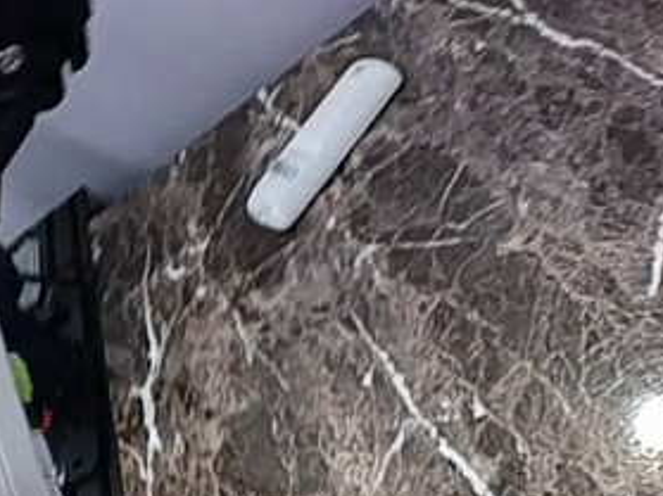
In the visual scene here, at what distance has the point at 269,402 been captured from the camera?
0.468 meters

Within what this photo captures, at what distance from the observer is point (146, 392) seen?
52.8cm

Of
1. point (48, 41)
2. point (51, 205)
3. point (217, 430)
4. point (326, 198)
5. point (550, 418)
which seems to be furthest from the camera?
point (51, 205)

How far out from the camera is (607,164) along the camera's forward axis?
0.435 metres

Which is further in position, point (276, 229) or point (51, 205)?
point (51, 205)

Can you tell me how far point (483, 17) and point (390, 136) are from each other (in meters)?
0.115

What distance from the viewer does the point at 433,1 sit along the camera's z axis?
0.605m

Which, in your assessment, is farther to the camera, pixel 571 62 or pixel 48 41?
pixel 571 62

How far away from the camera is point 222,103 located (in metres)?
0.715

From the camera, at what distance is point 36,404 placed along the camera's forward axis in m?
0.548

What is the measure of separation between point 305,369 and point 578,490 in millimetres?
182

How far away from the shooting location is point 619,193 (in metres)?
0.421

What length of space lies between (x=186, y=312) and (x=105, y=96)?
0.763 ft

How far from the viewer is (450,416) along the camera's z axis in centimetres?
40.2

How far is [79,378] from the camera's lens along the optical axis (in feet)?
1.830

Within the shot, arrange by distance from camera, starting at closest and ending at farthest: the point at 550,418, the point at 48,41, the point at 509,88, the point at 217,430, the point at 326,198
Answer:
the point at 48,41 < the point at 550,418 < the point at 217,430 < the point at 509,88 < the point at 326,198

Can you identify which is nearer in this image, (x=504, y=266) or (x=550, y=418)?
(x=550, y=418)

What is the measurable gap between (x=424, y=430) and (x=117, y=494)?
209 millimetres

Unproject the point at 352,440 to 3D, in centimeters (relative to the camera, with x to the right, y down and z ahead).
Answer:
(1.3, 10.2, 42.5)

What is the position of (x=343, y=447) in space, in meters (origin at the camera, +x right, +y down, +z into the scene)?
(0.008, 0.106, 0.425)

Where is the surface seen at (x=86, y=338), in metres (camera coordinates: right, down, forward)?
(-0.181, 0.069, 0.586)

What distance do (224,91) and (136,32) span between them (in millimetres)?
100

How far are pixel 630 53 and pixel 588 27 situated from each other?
43 millimetres
